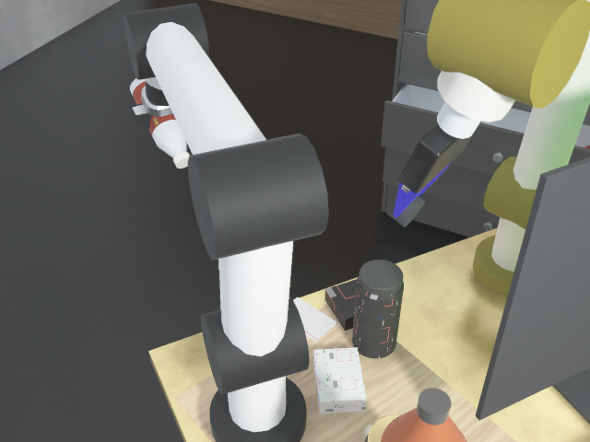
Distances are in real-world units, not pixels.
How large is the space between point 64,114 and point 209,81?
91.07 inches

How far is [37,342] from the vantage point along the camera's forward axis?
2.017m

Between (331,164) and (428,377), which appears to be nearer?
(428,377)

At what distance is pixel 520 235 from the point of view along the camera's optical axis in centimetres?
113.3

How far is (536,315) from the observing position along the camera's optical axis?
787mm

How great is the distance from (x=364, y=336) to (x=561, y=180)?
474 mm

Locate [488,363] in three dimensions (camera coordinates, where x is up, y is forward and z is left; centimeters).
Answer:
(-21.7, 107.8, -29.4)

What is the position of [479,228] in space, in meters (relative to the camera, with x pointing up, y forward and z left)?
(-0.026, 2.309, -0.603)

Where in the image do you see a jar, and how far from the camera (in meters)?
(377, 308), 1.007 meters

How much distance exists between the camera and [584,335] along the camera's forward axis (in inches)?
34.51

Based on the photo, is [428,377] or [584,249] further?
[428,377]

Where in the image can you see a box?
(339, 380)

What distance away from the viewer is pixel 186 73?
2.875 feet

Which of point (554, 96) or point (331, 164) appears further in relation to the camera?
point (331, 164)

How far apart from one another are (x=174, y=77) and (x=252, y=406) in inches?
16.92

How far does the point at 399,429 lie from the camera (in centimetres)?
68.5

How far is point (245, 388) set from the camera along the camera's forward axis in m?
0.888

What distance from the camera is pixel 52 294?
216.4 cm

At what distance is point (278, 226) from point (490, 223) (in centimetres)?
174.7
